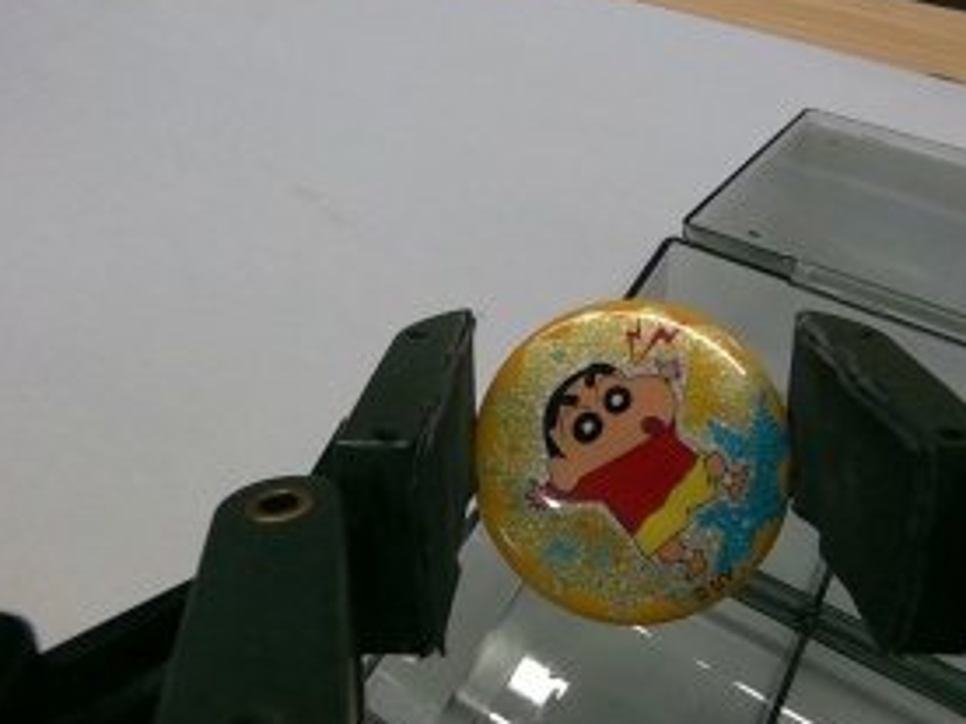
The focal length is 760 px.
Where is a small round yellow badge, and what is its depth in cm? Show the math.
Position in the image: (631, 459)
Edge pixels: (633, 302), (633, 620)
Apparent size = 620 - 302 = 318 px
Actual size ≈ 3.8 cm
Distance from the camera = focal length · actual size / apparent size = 760 · 3.8 / 318 = 9.1 cm
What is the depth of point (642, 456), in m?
0.090
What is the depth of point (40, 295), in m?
0.244
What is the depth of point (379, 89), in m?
0.310
